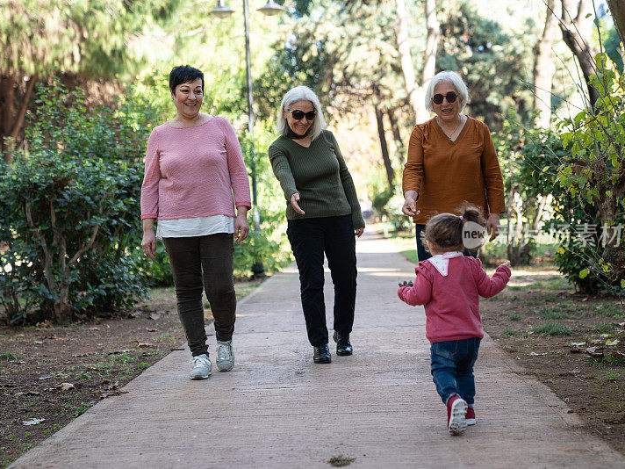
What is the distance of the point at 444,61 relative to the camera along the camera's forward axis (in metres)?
31.6

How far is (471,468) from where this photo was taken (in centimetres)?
313

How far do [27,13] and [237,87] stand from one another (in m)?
6.25

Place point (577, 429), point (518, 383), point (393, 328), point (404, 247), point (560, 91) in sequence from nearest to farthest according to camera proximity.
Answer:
1. point (577, 429)
2. point (518, 383)
3. point (393, 328)
4. point (404, 247)
5. point (560, 91)

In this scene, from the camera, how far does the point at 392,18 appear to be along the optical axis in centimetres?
2915

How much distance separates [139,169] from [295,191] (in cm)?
409

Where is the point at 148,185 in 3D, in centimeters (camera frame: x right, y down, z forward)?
(-108, -32, 509)

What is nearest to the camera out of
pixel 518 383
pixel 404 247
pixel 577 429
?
pixel 577 429

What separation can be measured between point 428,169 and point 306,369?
1574mm

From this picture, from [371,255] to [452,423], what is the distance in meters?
16.4

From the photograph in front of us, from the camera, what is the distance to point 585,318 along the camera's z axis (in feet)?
24.3

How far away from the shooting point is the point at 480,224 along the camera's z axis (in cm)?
410

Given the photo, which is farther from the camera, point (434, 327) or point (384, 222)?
point (384, 222)

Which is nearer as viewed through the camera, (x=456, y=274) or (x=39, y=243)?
(x=456, y=274)

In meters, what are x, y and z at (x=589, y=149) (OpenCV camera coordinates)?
(1.91, -0.58, 5.34)

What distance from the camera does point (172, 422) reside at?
13.3 feet

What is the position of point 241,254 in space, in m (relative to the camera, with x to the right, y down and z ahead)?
(-1.20, 0.33, 13.08)

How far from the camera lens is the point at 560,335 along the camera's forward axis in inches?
255

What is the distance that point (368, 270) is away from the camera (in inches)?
574

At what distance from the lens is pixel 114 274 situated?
8.62 m

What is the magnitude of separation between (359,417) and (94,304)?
17.8 ft

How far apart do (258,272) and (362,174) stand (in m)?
50.1

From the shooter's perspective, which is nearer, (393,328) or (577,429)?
(577,429)
